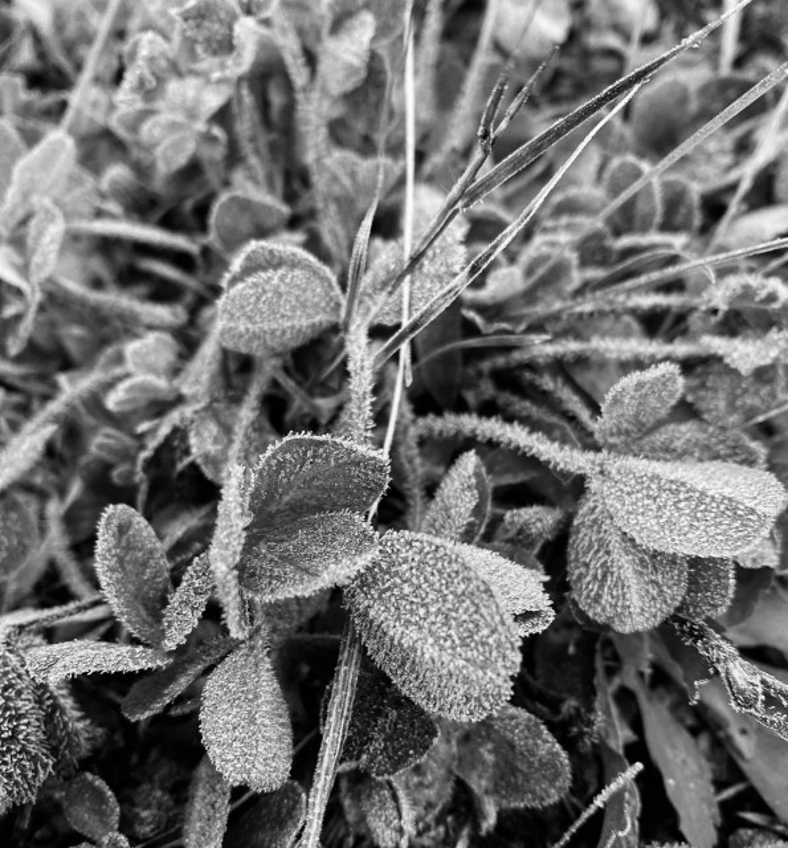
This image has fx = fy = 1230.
The estimated depth of the dry grass blade near (492,249) from the camera is 13.4 centimeters.
